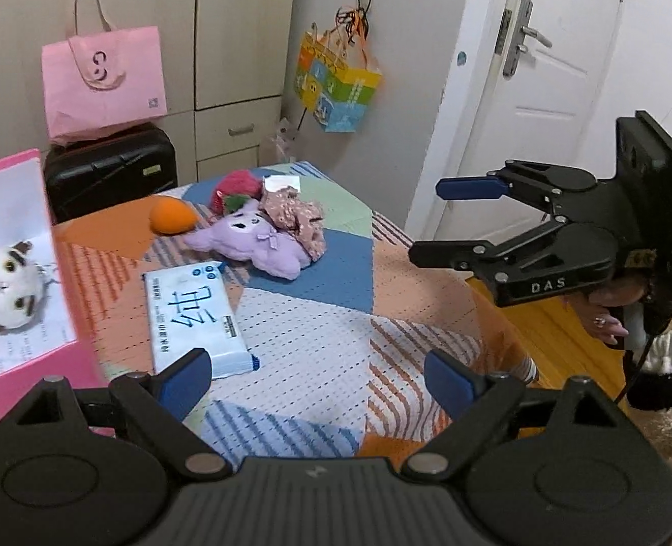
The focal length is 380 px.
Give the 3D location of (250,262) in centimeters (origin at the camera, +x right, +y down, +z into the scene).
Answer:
(-8.9, -1.1, 38.9)

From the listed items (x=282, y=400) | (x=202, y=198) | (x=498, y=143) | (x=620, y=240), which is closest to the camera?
(x=620, y=240)

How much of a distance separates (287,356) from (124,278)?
0.185 m

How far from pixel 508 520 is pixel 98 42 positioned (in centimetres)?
106.2

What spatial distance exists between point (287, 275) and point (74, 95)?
78.5 cm

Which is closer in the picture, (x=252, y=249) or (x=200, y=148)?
(x=252, y=249)

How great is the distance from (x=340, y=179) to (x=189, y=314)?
0.972 meters

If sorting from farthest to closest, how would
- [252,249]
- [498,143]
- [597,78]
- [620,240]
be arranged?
[597,78]
[498,143]
[252,249]
[620,240]

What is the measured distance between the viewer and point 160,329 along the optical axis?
286 millimetres

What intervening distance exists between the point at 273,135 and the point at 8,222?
1.093 metres

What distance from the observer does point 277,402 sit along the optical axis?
27.8cm

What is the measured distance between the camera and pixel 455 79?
30.28 inches

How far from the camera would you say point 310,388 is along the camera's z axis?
0.293 meters

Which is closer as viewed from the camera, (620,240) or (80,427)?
(80,427)

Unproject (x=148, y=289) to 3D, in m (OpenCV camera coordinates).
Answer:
(-0.169, 0.016, 0.313)

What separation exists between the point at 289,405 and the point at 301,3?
1260 mm

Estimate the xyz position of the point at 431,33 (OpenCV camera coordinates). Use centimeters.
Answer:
(23.2, -55.4, 73.7)

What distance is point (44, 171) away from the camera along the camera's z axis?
0.710 m

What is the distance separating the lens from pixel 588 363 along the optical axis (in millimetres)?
1212

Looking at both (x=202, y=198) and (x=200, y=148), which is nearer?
(x=202, y=198)

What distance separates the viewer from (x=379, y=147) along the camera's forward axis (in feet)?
3.303

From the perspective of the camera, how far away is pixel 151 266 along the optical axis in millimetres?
358

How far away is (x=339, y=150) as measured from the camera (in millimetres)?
1152
